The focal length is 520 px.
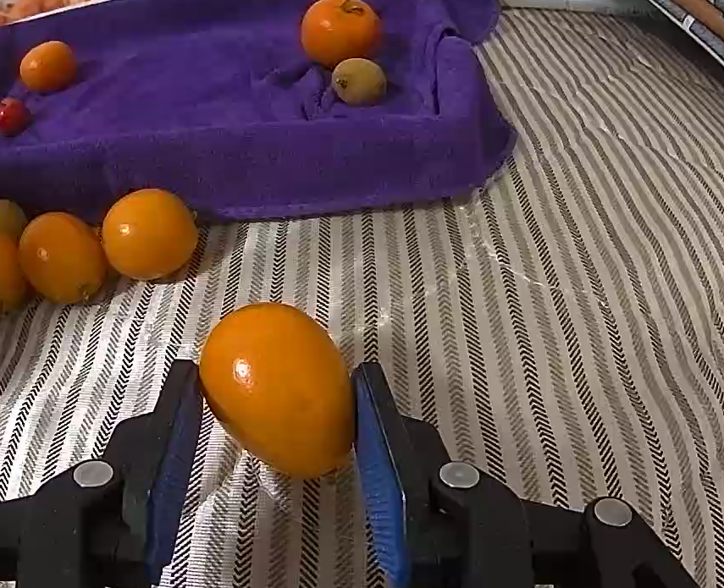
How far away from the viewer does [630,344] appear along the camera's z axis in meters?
0.154

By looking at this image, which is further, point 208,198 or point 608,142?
point 608,142

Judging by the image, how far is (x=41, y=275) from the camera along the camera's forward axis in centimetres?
15.9

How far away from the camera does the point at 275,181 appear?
0.184 meters

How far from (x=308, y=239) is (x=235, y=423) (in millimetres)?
96

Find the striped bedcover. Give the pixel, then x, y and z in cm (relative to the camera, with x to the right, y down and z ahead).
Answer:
[648, 303], at (10.1, 0.5, 16.3)

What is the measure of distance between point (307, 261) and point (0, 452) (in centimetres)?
12.4

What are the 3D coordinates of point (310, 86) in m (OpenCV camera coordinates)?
(-0.024, -0.102, 0.242)

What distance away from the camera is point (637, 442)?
132mm

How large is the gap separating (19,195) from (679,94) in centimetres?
35.5

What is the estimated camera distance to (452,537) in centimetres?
7.4

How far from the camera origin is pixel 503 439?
13.7 centimetres

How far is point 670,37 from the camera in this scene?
12.03 inches

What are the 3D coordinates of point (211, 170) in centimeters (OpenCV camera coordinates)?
(-5.4, -4.5, 18.1)

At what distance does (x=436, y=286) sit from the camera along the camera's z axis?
0.567ft

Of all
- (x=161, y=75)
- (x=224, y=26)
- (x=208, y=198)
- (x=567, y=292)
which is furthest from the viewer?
(x=224, y=26)

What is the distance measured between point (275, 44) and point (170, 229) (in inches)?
6.92

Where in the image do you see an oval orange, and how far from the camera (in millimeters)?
[279, 387], 105 millimeters

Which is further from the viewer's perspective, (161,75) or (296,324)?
(161,75)
